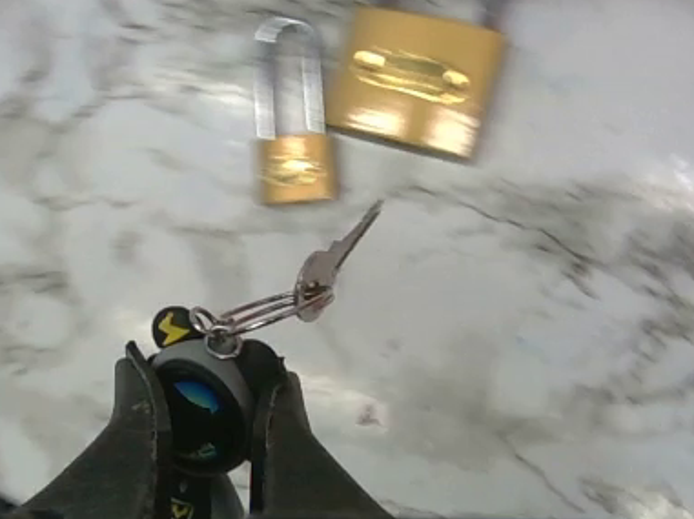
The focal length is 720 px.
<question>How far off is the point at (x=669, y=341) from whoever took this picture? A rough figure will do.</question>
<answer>25 cm</answer>
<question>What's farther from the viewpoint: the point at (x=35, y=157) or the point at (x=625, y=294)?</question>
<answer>The point at (x=35, y=157)</answer>
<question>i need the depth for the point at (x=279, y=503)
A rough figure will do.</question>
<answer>8 cm</answer>
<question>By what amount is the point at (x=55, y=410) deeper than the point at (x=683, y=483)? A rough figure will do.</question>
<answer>7 cm</answer>
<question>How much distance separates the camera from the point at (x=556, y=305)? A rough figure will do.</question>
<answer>26 cm</answer>
